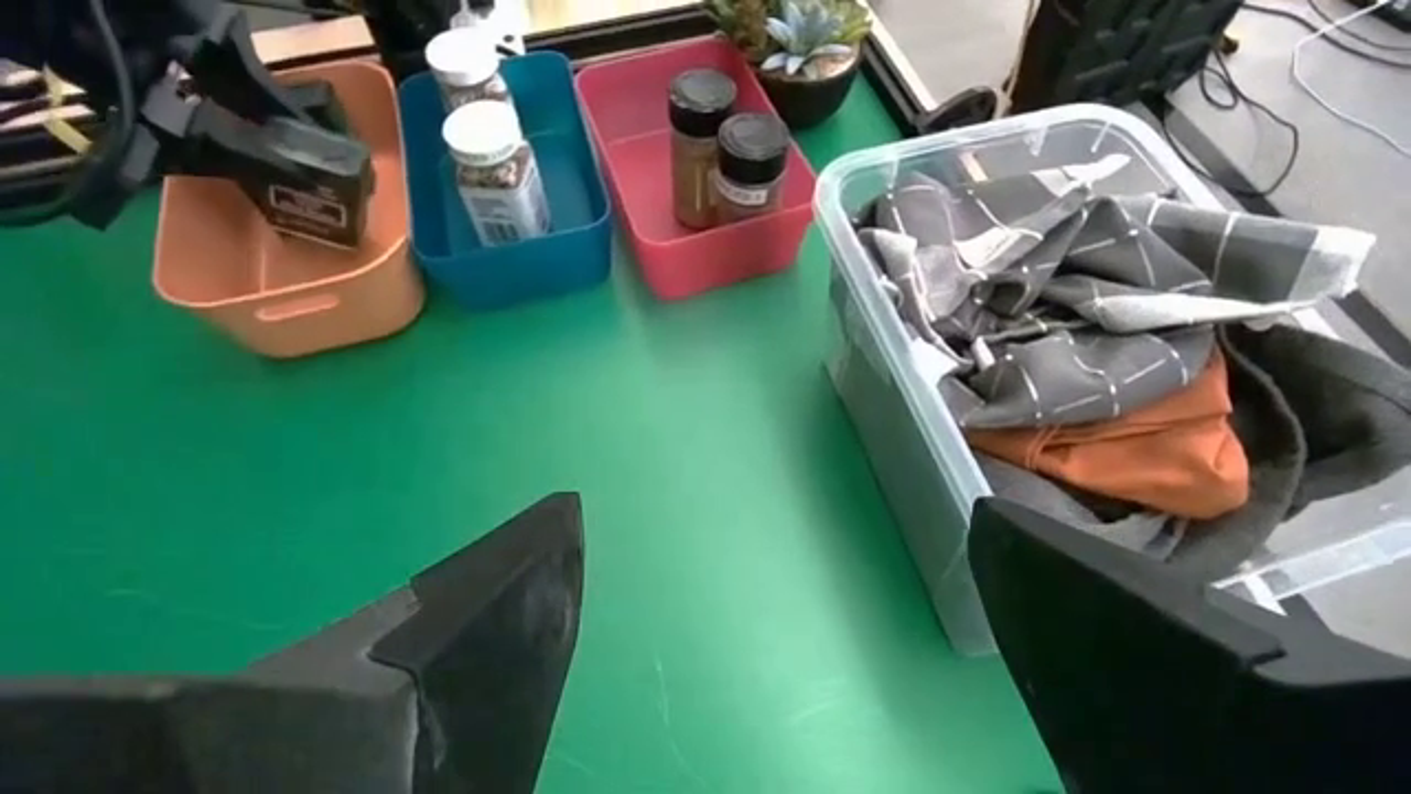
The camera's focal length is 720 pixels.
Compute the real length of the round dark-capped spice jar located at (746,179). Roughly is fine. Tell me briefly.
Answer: 64 millimetres, roughly.
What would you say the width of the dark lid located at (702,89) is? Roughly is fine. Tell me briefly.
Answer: That'd be about 39 millimetres.
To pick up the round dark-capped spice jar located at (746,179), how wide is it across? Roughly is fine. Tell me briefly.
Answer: I'd say 41 millimetres.
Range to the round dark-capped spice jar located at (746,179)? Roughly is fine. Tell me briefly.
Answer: That's 441 millimetres.
